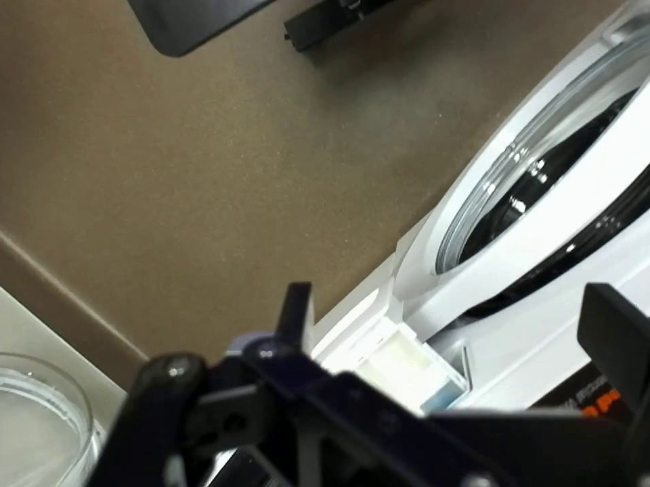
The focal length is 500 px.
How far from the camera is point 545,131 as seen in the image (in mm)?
709

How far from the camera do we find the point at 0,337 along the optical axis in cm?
121.6

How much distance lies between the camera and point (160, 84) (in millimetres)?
1235

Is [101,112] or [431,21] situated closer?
[431,21]

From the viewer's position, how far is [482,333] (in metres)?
0.493

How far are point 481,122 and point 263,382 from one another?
114.4cm

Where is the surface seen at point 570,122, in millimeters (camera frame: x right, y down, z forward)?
(350, -173, 691)

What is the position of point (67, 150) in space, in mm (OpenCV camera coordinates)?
(-663, -241, 1322)

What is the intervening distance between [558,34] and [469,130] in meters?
0.272

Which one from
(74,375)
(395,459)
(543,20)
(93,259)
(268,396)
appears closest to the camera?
(395,459)

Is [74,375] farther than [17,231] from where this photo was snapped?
No

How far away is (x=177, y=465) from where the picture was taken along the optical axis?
86 mm

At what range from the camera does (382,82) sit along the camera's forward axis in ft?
3.779

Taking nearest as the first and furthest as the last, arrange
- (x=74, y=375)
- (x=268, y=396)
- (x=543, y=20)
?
(x=268, y=396) → (x=543, y=20) → (x=74, y=375)

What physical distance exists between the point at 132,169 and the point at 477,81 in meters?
0.881

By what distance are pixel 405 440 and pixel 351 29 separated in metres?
1.175

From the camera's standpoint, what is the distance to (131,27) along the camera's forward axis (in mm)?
1209

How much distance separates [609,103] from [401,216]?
0.615 meters

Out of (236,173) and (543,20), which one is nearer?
(543,20)

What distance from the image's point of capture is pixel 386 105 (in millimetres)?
1163

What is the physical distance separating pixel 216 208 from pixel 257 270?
0.193 m

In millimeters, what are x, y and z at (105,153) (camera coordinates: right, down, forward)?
(-559, -232, 1306)

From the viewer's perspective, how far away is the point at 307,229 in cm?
127.5
